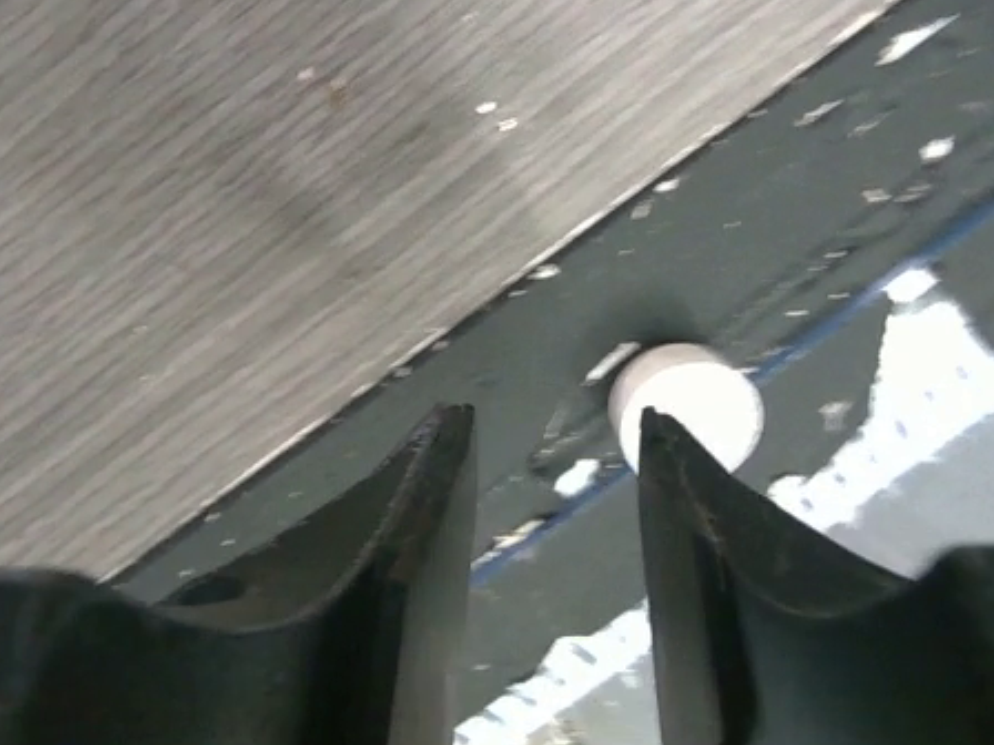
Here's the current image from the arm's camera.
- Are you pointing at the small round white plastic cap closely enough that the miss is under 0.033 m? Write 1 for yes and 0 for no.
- 0
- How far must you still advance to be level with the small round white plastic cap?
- About 0.034 m, forward only.
